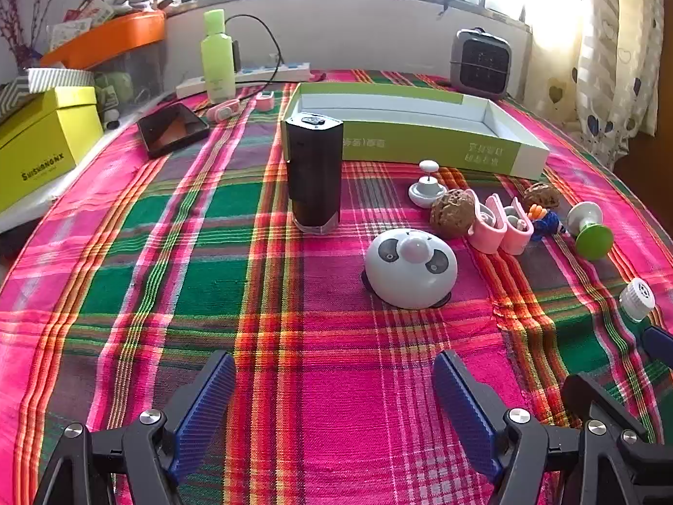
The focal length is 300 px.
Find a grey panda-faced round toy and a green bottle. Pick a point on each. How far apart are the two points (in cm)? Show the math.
Grey panda-faced round toy: at (408, 271), depth ≈ 13.3 cm
Green bottle: at (217, 45), depth ≈ 31.1 cm
Offset in the image plane ≈ 38.6 cm
Depth offset = 31.1 - 13.3 = 17.8 cm
Total distance = sqrt(offset in the image plane^2 + depth offset^2) = sqrt(38.6^2 + 17.8^2) = 42.5 cm
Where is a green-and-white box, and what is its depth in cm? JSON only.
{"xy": [390, 109], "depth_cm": 32.0}
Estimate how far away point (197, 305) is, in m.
0.139
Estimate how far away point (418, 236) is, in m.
0.136
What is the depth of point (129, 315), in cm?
13.4
